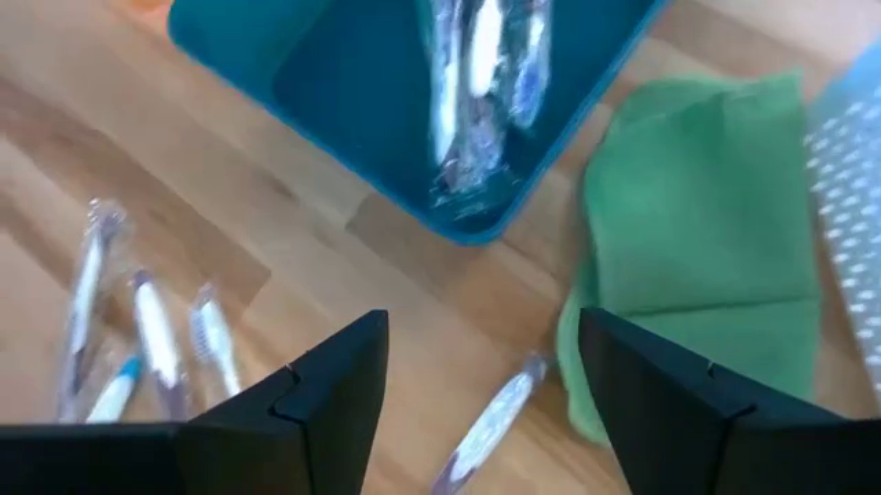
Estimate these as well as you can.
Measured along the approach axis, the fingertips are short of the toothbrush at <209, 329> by 10.7 centimetres.
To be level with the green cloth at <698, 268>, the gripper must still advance 8.3 centimetres.
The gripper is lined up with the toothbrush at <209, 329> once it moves 13.7 centimetres to the left and 6.6 centimetres down.
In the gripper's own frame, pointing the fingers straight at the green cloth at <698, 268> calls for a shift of 9.8 centimetres to the right and 2.1 centimetres down.
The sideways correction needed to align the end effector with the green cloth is 9.8 centimetres to the right.
